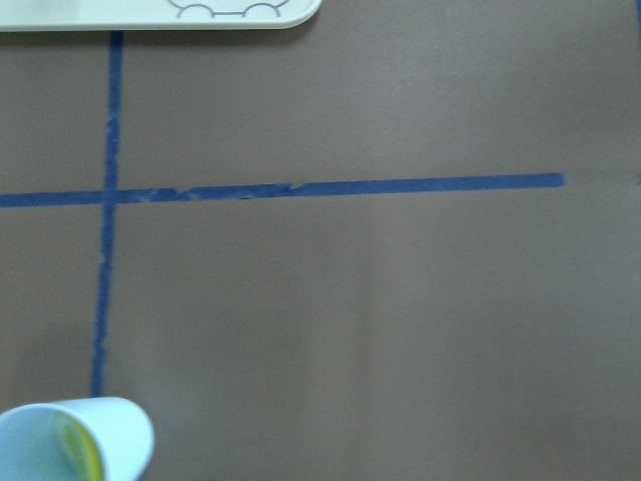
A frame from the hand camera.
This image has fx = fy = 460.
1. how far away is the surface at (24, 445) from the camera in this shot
10.3 inches
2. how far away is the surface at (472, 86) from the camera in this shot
13.4 inches
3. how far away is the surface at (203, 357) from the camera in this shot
12.4 inches
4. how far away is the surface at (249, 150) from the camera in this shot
13.2 inches
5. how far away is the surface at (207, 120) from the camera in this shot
13.4 inches
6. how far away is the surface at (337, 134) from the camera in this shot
13.2 inches
